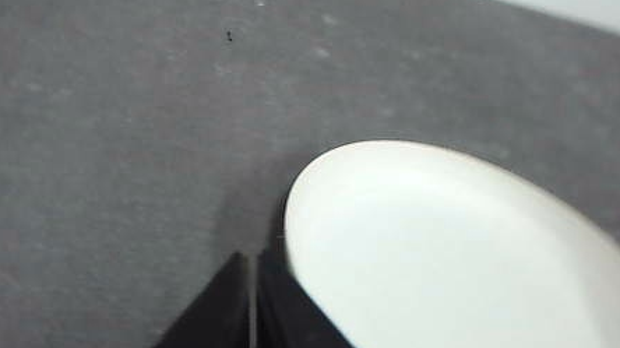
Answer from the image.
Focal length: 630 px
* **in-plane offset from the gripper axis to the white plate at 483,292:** Right: 114 mm, then down: 122 mm
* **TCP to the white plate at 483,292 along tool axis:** 163 mm
